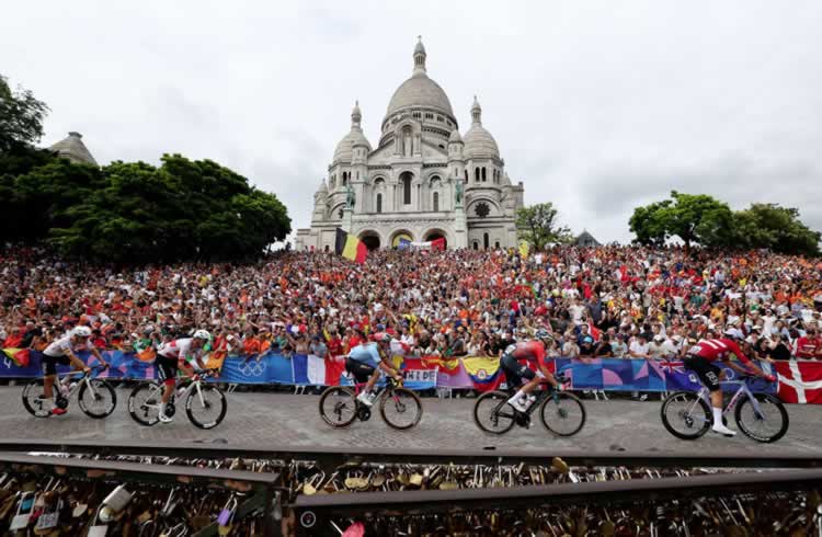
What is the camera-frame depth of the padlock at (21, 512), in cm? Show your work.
Edge pixels: (30, 491), (15, 532)
Actual size across the view ~ 26.6 cm
Size in the image = sqrt((30 - 15)**2 + (532 - 491)**2) = 44 px
Focal length ~ 410 px
Depth = focal length * actual size / size in the image = 410 * 26.6 / 44 = 247.9 cm
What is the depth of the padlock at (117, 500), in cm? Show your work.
Edge pixels: (127, 487), (107, 507)
Actual size across the view ~ 15.9 cm
Size in the image = sqrt((127 - 107)**2 + (507 - 487)**2) = 28 px
Depth = focal length * actual size / size in the image = 410 * 15.9 / 28 = 232.8 cm
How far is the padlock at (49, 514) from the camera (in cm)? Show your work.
Edge pixels: (51, 493), (42, 536)
Actual size across the view ~ 27.1 cm
Size in the image = sqrt((51 - 42)**2 + (536 - 493)**2) = 44 px
Depth = focal length * actual size / size in the image = 410 * 27.1 / 44 = 252.5 cm
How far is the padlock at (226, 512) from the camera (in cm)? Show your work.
Edge pixels: (237, 497), (219, 526)
Actual size across the view ~ 16.6 cm
Size in the image = sqrt((237 - 219)**2 + (526 - 497)**2) = 34 px
Depth = focal length * actual size / size in the image = 410 * 16.6 / 34 = 200.2 cm
